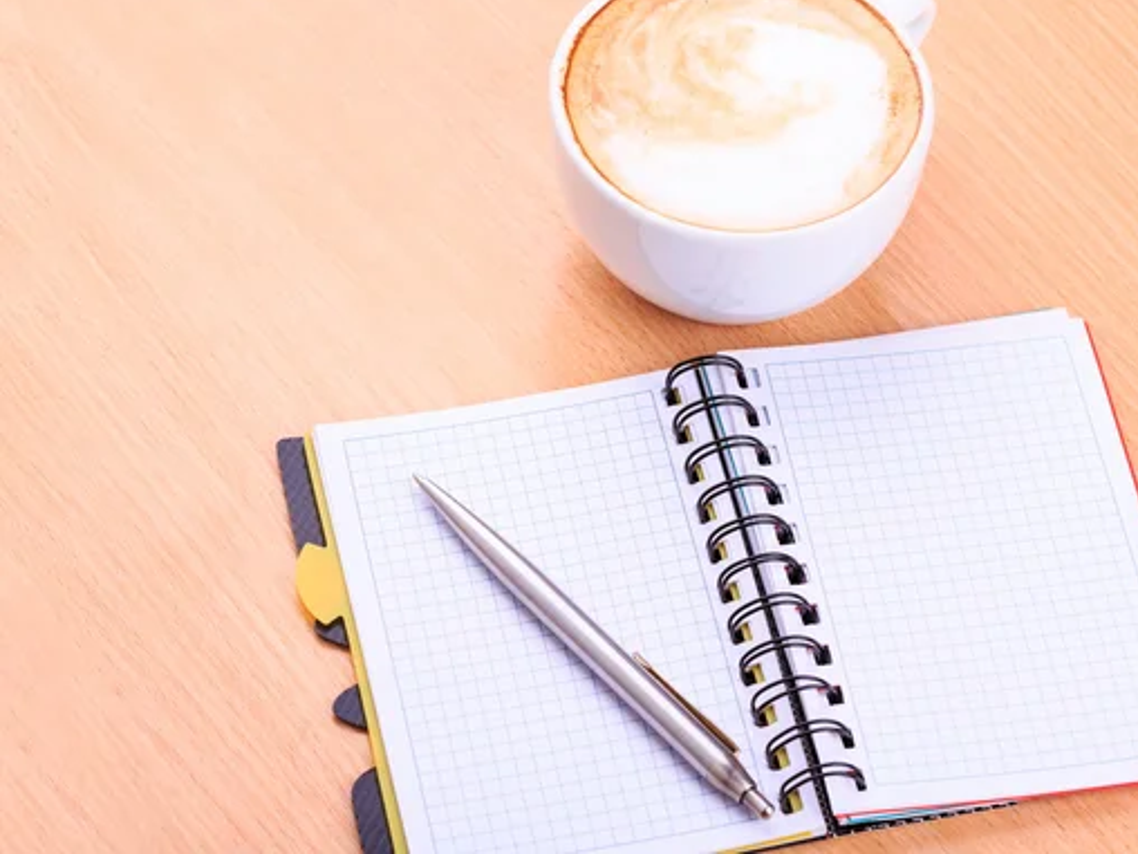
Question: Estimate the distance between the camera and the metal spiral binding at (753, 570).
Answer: 68.9 cm.

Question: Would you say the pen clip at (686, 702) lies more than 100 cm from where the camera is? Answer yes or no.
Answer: No.

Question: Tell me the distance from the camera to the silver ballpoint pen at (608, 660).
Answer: 67.1 cm.

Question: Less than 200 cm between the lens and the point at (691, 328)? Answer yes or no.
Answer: Yes.

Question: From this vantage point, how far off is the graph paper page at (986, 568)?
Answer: 69.7 cm.

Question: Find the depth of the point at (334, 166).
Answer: 74.4 cm.

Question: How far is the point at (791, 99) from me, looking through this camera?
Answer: 69.1 cm.

